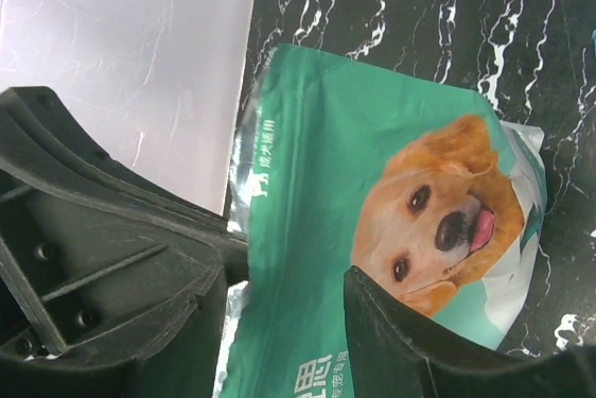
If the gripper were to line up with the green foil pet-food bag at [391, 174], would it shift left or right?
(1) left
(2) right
(2) right
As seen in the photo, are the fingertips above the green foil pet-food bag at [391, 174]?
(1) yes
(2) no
(2) no
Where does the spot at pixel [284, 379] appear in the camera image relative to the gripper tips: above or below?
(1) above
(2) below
(2) below
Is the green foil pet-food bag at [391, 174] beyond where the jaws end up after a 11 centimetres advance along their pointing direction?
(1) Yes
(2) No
(2) No
